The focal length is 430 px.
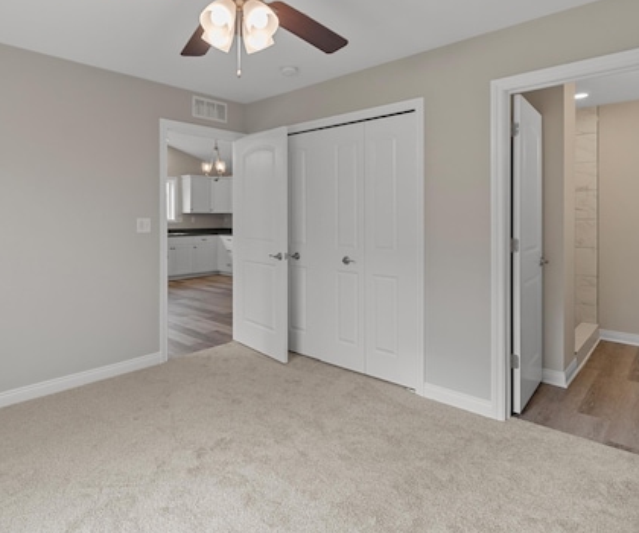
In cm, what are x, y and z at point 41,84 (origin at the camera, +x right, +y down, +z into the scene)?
(-200, -131, 282)

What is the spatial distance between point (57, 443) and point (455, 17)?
3358mm

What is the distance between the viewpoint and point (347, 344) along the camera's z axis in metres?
3.72

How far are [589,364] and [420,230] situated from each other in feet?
7.15

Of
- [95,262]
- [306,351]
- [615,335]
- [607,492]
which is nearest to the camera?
[607,492]

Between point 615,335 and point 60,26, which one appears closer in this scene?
point 60,26

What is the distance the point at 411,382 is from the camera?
333cm

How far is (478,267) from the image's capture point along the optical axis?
2903mm

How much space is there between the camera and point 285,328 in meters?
3.83

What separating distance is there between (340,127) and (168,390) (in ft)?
8.09

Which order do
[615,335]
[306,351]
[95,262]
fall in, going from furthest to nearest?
[615,335] → [306,351] → [95,262]

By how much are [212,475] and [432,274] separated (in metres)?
1.87

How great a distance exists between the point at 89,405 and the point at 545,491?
8.90 feet

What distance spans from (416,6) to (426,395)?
2531mm

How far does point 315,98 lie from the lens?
367cm

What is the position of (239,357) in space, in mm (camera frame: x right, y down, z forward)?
(-744, 798, 3990)

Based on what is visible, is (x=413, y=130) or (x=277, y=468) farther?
(x=413, y=130)

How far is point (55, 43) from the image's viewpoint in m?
2.63

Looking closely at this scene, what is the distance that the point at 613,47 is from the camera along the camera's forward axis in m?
2.29

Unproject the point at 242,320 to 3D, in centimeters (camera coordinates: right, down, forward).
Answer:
(-78, 51, 433)

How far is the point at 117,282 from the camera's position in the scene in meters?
3.43

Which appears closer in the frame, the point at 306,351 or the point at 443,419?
the point at 443,419

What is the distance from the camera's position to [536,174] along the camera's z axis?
10.6 ft
